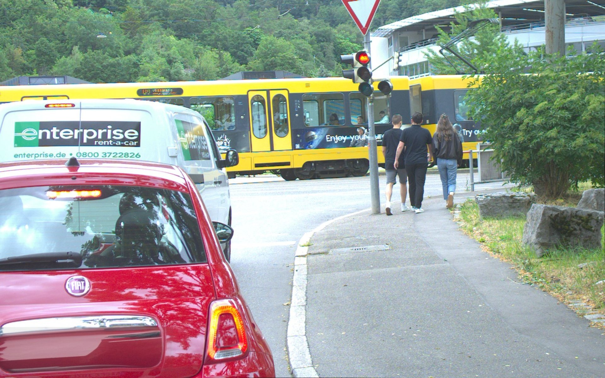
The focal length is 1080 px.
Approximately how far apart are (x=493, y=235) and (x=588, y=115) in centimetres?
483

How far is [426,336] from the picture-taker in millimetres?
8128

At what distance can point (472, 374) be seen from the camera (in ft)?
22.5

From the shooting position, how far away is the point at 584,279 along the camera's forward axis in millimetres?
10016

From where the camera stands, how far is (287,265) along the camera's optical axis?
13609 mm

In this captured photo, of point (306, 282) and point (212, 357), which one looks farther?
point (306, 282)

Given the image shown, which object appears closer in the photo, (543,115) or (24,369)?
(24,369)

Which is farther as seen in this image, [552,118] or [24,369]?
[552,118]

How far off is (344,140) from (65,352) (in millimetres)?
32557

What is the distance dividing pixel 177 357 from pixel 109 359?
0.26 m

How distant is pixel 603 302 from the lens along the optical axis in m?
8.97

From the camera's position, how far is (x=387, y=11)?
19345mm

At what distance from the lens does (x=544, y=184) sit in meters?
18.9

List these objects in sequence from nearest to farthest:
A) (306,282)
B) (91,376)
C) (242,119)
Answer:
(91,376) < (306,282) < (242,119)

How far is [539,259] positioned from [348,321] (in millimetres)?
3103

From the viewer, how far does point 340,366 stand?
729 centimetres

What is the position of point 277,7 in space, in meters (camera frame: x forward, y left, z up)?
(40.11, 0.85, 6.58)

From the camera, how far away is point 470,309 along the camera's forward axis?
9.11m

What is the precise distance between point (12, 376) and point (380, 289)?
6.68m

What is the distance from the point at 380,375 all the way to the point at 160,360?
3.16 meters

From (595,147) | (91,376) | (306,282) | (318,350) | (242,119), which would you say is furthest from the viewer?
(242,119)

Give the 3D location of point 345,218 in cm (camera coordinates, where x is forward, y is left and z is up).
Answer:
(2073, -86, -63)

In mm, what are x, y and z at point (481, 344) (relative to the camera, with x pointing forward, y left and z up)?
(7744, -1298, -1137)
